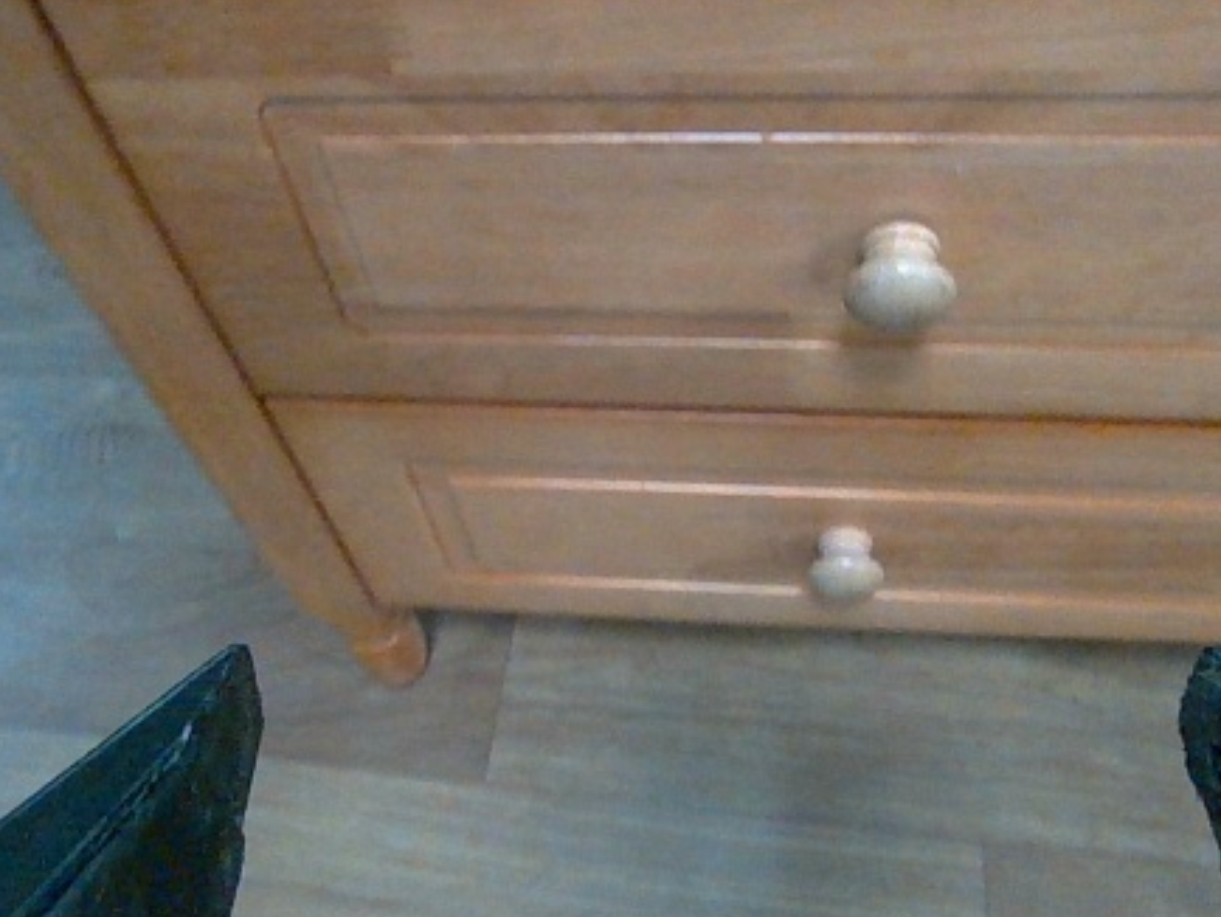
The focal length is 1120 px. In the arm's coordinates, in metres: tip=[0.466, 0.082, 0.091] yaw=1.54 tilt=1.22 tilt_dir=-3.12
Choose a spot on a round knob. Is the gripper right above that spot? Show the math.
Round knob: at (901, 291)
Going straight down, the gripper lands: below the picture
Gap right in the picture ≈ 0.047 m
Gap up in the picture ≈ 0.137 m
Picture right, in the arm's axes = (cos(yaw), sin(yaw)) = (cos(1.54), sin(1.54)) = (0.031, 1.000)
Picture up, in the arm's axes = (-sin(yaw), cos(yaw)) = (-1.000, 0.031)
Move = gap right · picture right + gap up · picture up = 0.047 · (0.031, 1.000) + 0.137 · (-1.000, 0.031) = (-0.136, 0.051) m
Goal = tip + move = (0.466, 0.082) + (-0.136, 0.051) = (0.330, 0.133) m
Distance to move = √((-0.136)² + 0.051²) = 0.145 m
Lined up (within 0.02 m)? 0.145 ≥ 0.02, so no
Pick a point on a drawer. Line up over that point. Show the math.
Drawer: at (1008, 530)
Going straight down, the gripper lands: below the picture
Gap right in the picture ≈ 0.098 m
Gap up in the picture ≈ 0.163 m
Picture right, in the arm's axes = (cos(yaw), sin(yaw)) = (cos(1.54), sin(1.54)) = (0.031, 1.000)
Picture up, in the arm's axes = (-sin(yaw), cos(yaw)) = (-1.000, 0.031)
Move = gap right · picture right + gap up · picture up = 0.098 · (0.031, 1.000) + 0.163 · (-1.000, 0.031) = (-0.160, 0.103) m
Goal = tip + move = (0.466, 0.082) + (-0.160, 0.103) = (0.306, 0.185) m
Distance to move = √((-0.160)² + 0.103²) = 0.190 m
Lined up to begin with (within 0.02 m)? 0.190 ≥ 0.02, so no
